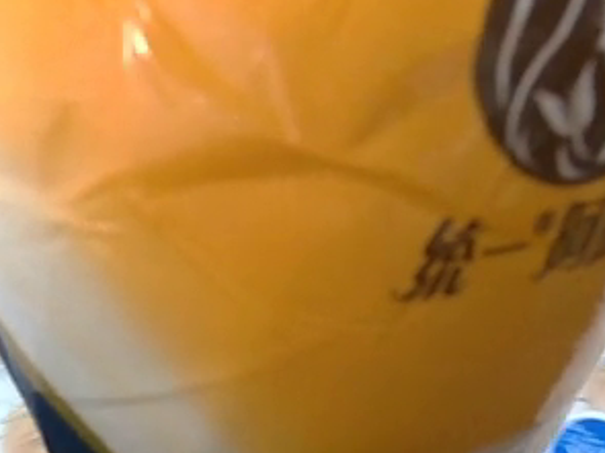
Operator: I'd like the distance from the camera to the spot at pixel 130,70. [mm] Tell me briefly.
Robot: Looks like 46 millimetres.
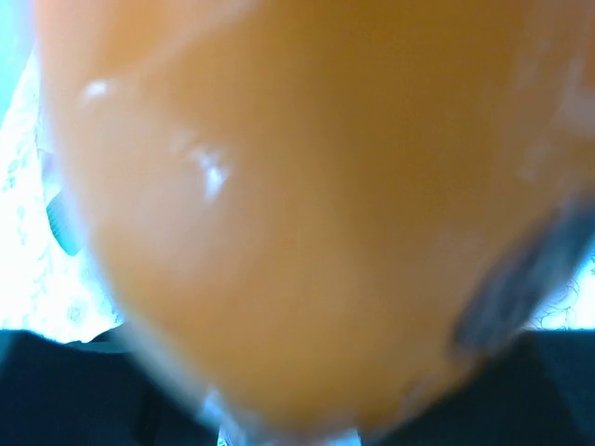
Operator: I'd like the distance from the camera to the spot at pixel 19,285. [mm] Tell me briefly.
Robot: Looks like 429 millimetres.
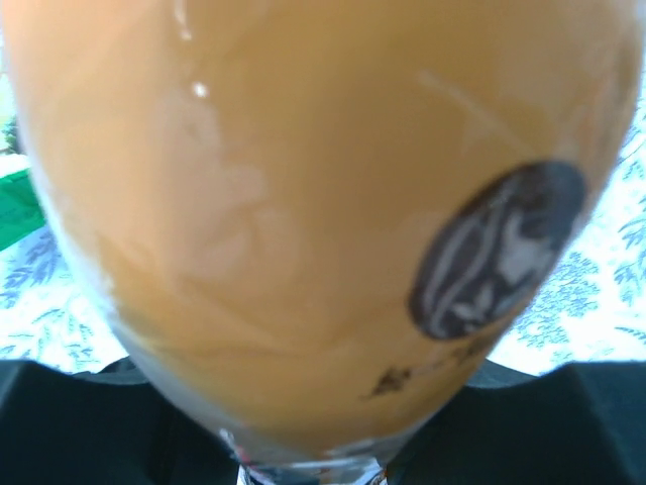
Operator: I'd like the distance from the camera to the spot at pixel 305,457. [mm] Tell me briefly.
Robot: Looks like 70 millimetres.
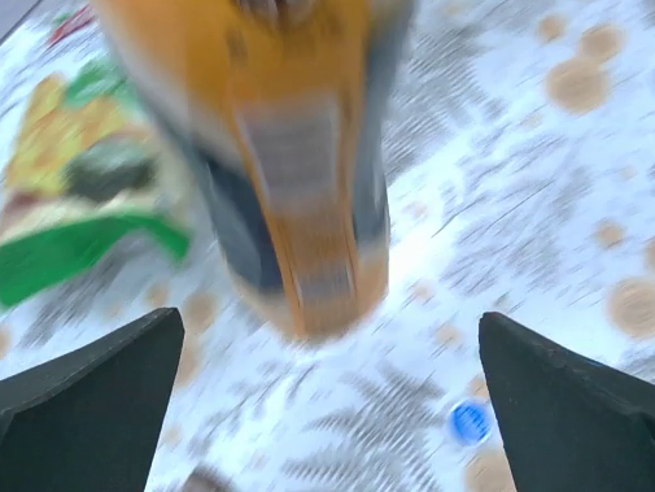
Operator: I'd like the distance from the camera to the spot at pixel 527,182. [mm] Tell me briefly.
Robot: Looks like 369 millimetres.
